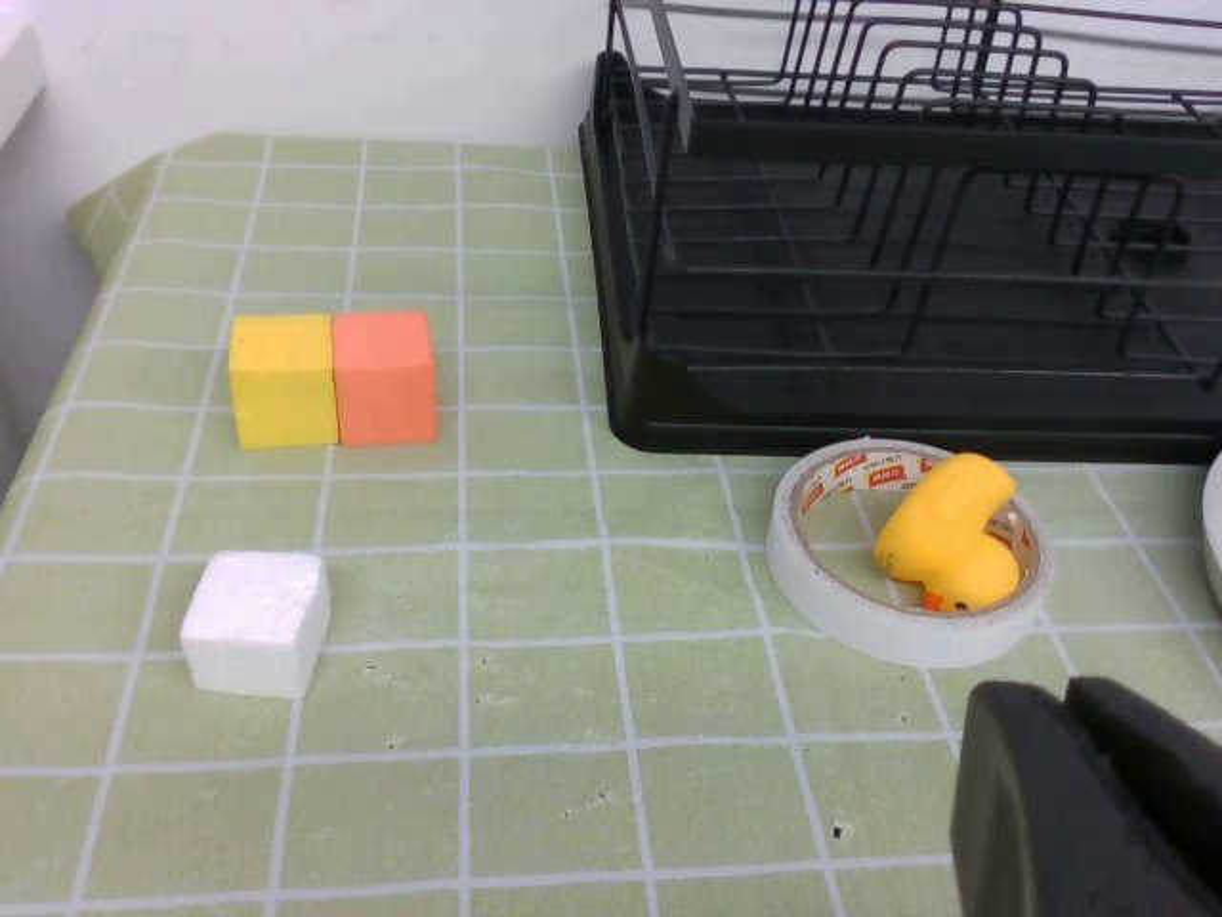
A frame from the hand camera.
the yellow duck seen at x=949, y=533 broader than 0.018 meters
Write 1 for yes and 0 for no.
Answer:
1
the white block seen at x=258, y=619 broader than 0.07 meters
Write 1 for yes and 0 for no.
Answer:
0
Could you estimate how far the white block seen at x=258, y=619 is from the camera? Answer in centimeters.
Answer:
around 34.2 centimeters
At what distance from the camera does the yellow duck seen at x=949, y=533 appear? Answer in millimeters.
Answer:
around 388 millimeters
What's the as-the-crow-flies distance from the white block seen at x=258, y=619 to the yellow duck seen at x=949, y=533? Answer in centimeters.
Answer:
around 22.4 centimeters
